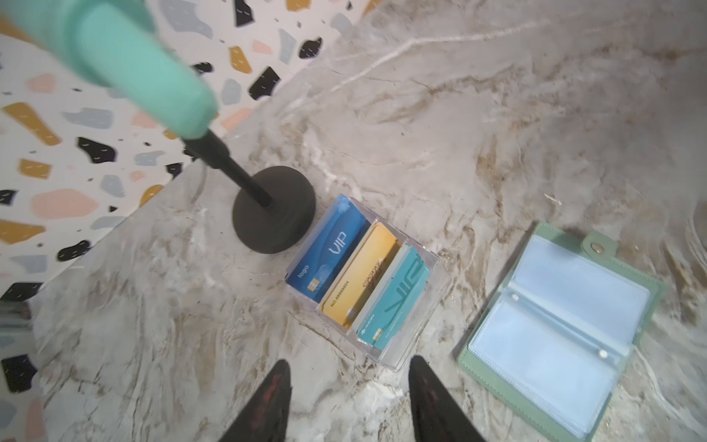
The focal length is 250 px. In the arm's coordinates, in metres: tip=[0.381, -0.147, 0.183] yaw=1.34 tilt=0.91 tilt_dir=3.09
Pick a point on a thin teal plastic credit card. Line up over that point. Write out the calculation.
Thin teal plastic credit card: pixel (401, 286)
Where the gripper would land: (383, 361)
Offset right in the image ≈ 0.022 m
Offset up in the image ≈ 0.058 m
Image right, in the arm's axes = (cos(yaw), sin(yaw)) = (cos(1.34), sin(1.34)) = (0.229, 0.973)
Image up, in the arm's axes = (-sin(yaw), cos(yaw)) = (-0.973, 0.229)
Move = offset right * image right + offset up * image up = 0.022 * (0.229, 0.973) + 0.058 * (-0.973, 0.229) = (-0.051, 0.035) m
Goal = tip + move = (0.381, -0.147) + (-0.051, 0.035) = (0.330, -0.112) m
Distance to move = sqrt((-0.051)^2 + 0.035^2) = 0.062 m
Already lined up (within 0.02 m)? 0.062 >= 0.02, so no
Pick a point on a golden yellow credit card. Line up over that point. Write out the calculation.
Golden yellow credit card: pixel (352, 287)
Where the gripper would land: (383, 361)
Offset right in the image ≈ -0.021 m
Offset up in the image ≈ 0.057 m
Image right, in the arm's axes = (cos(yaw), sin(yaw)) = (cos(1.34), sin(1.34)) = (0.229, 0.973)
Image up, in the arm's axes = (-sin(yaw), cos(yaw)) = (-0.973, 0.229)
Move = offset right * image right + offset up * image up = -0.021 * (0.229, 0.973) + 0.057 * (-0.973, 0.229) = (-0.060, -0.007) m
Goal = tip + move = (0.381, -0.147) + (-0.060, -0.007) = (0.321, -0.154) m
Distance to move = sqrt((-0.060)^2 + (-0.007)^2) = 0.060 m
Already lined up (within 0.02 m)? 0.060 >= 0.02, so no
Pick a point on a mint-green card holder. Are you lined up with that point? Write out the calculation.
Mint-green card holder: pixel (548, 348)
Where the gripper would land: (383, 361)
Offset right in the image ≈ 0.142 m
Offset up in the image ≈ 0.009 m
Image right, in the arm's axes = (cos(yaw), sin(yaw)) = (cos(1.34), sin(1.34)) = (0.229, 0.973)
Image up, in the arm's axes = (-sin(yaw), cos(yaw)) = (-0.973, 0.229)
Move = offset right * image right + offset up * image up = 0.142 * (0.229, 0.973) + 0.009 * (-0.973, 0.229) = (0.024, 0.140) m
Goal = tip + move = (0.381, -0.147) + (0.024, 0.140) = (0.405, -0.007) m
Distance to move = sqrt(0.024^2 + 0.140^2) = 0.142 m
Lined up (within 0.02 m)? 0.142 >= 0.02, so no
